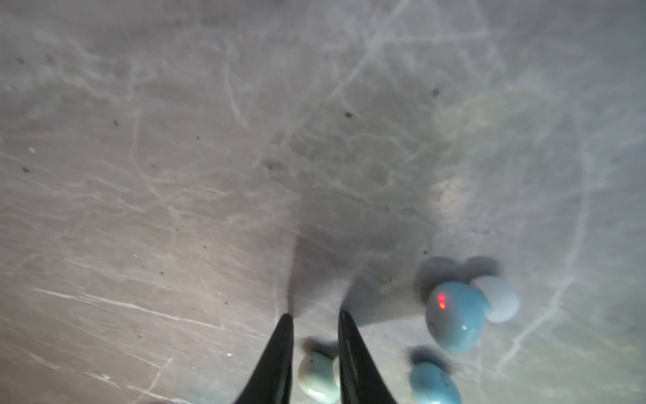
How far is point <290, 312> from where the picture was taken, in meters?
0.100 m.
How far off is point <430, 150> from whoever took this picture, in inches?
2.4 in.
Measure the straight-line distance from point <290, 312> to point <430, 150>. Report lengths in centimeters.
8.3 cm.
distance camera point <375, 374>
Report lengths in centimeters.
6.3 cm.
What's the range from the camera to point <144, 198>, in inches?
3.3 in.
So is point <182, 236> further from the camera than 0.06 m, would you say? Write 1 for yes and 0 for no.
1
